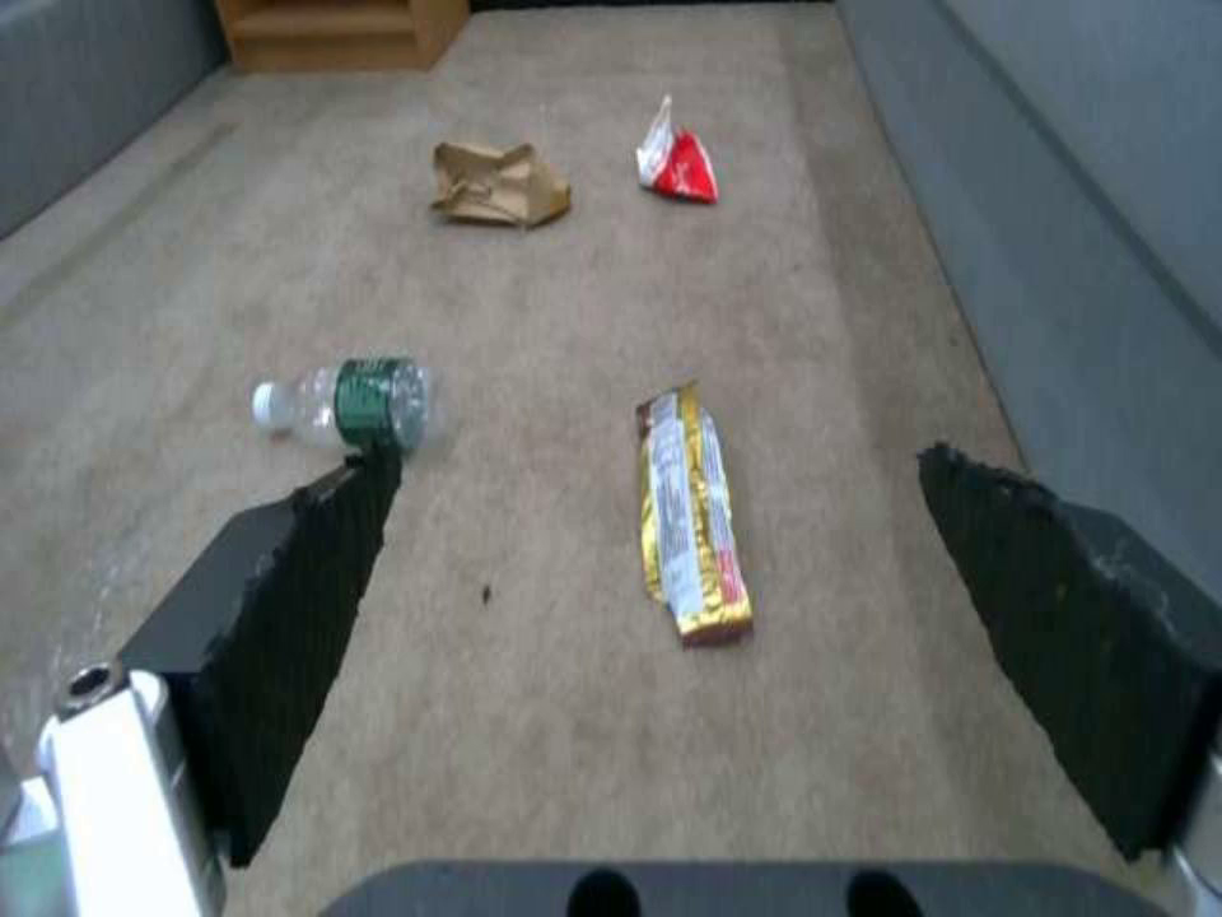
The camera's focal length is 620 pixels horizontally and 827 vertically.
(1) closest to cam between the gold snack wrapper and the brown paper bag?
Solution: the gold snack wrapper
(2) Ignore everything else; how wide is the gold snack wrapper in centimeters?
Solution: 6.9 centimetres
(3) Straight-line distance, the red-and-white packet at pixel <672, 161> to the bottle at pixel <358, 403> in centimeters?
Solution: 50.1 centimetres
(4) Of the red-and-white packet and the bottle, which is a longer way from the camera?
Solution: the red-and-white packet
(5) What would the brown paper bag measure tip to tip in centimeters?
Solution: 16.8 centimetres
